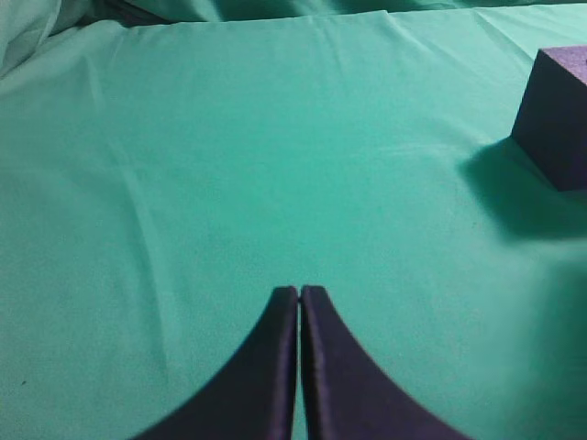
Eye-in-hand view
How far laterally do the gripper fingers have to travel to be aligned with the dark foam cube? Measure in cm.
18.9 centimetres to the right
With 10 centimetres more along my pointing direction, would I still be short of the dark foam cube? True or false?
true
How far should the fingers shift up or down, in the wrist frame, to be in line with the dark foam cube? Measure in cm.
0.2 centimetres up
